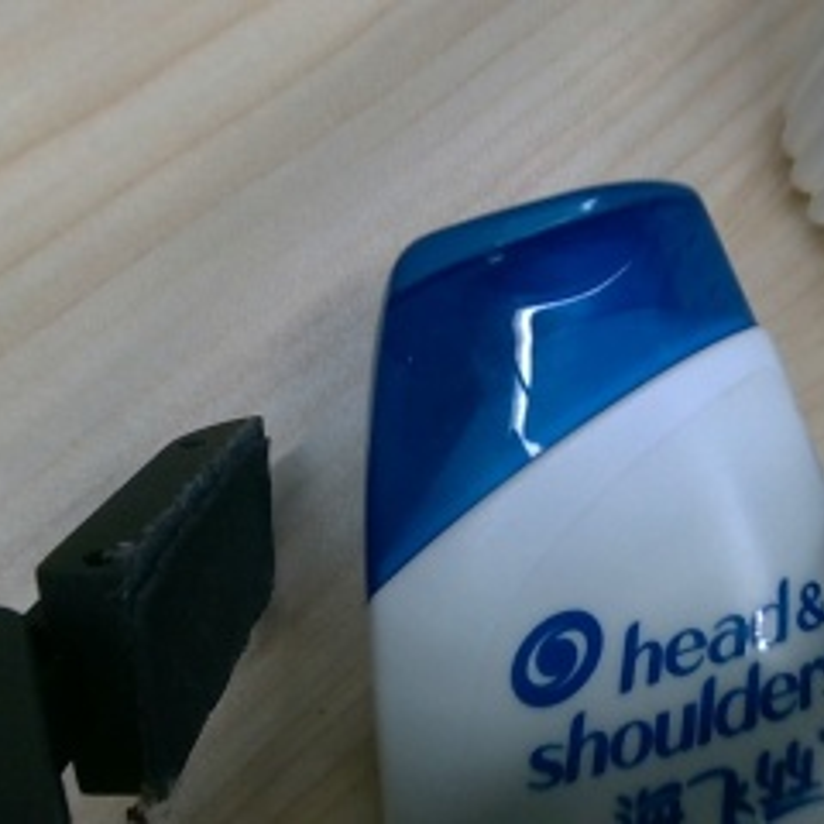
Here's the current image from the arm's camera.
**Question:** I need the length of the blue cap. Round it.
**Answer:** 0.05 m.

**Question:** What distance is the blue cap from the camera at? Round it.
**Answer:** 0.08 m.

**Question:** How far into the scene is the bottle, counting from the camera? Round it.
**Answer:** 0.07 m.

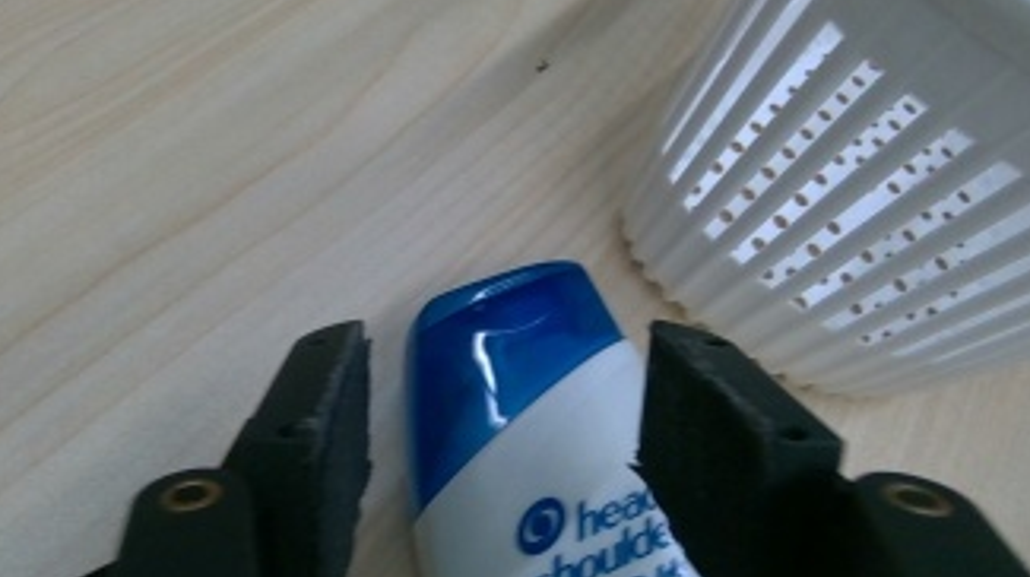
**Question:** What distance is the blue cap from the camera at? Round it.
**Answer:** 0.13 m.

